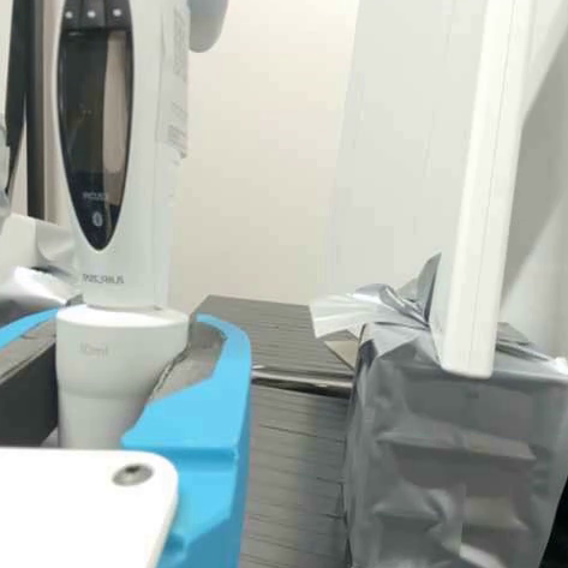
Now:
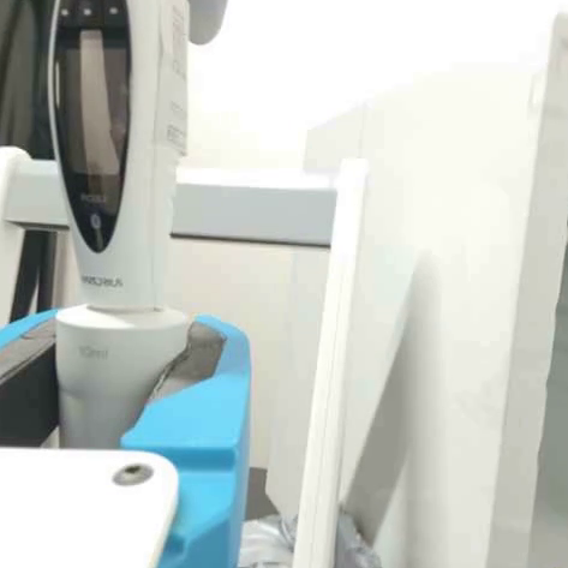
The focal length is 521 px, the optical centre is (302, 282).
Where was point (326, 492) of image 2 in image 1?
[501, 196]
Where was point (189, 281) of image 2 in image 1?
[197, 122]
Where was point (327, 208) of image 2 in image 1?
out of view
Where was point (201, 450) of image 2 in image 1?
on the gripper
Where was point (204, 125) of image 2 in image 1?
out of view
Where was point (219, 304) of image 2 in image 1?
[232, 148]
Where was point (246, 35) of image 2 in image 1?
out of view
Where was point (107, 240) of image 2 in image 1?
moved
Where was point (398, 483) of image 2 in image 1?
[540, 239]
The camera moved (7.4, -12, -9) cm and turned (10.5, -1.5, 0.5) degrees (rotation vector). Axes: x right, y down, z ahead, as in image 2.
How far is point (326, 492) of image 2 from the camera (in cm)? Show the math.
In image 1: (501, 196)
Lens distortion: small
Without the rotation = (501, 196) rotated by (-10.5, 1.5, -0.5) degrees = (514, 290)
Parallax in y = 290 - 492 = -202 px
Pixels from centre = 290 - 282 = 8 px
Depth = (focal length × move down - pixels from centre × move ahead) / parallax = (521 × (-12) - 8 × (-9)) / (-202) = (-6252 - (-72)) / (-202) = -6180 / (-202) = 30.6 cm
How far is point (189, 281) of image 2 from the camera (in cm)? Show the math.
In image 1: (197, 122)
Lens distortion: small
Without the rotation = (197, 122) rotated by (-10.5, 1.5, -0.5) degrees = (214, 223)
Parallax in y = 223 - 281 = -58 px
Pixels from centre = 223 - 282 = -59 px
Depth = (focal length × move down - pixels from centre × move ahead) / parallax = (521 × (-12) - (-59) × (-9)) / (-58) = (-6252 - 531) / (-58) = -6783 / (-58) = 116.9 cm
